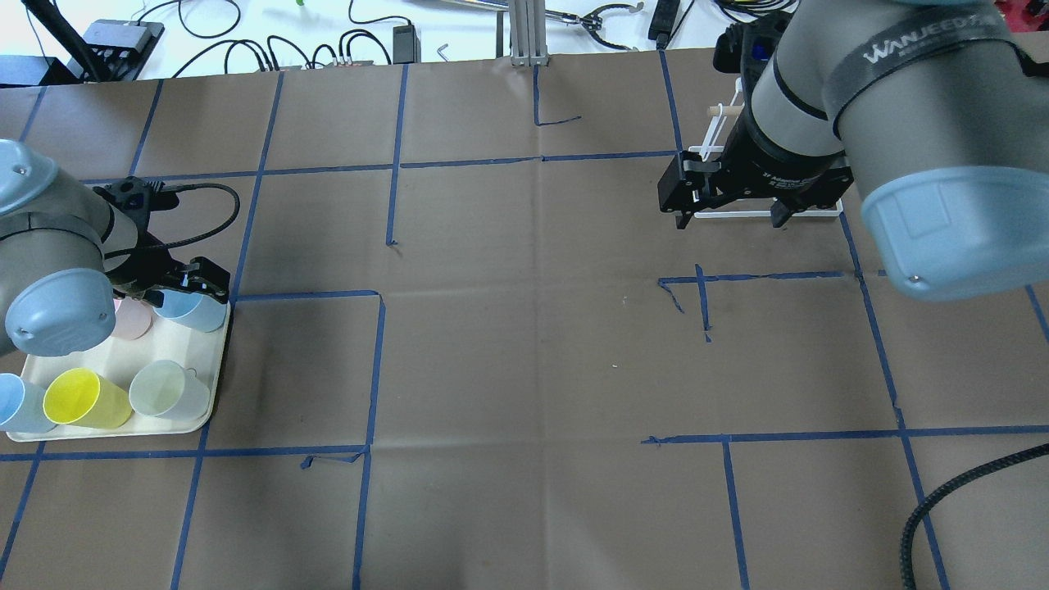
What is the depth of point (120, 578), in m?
0.744
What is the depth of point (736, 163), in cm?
42.7
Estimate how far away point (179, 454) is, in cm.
80.5
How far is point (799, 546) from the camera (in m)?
0.717
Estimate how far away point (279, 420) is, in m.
0.819
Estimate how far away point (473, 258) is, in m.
0.911
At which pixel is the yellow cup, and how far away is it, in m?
(76, 396), 0.808 m
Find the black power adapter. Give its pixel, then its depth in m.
(406, 46), 1.202 m
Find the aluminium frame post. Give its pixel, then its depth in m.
(529, 47), 1.031 m
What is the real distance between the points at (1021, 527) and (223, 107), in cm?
140.3
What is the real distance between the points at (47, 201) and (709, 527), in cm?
79.8
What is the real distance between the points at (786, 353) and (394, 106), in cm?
78.1
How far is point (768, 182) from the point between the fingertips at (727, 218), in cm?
13.6
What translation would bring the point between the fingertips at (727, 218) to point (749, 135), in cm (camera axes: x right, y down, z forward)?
-3.9, -3.7, -15.4
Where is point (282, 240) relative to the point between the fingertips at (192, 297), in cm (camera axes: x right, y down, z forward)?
6.0, -9.4, 14.9
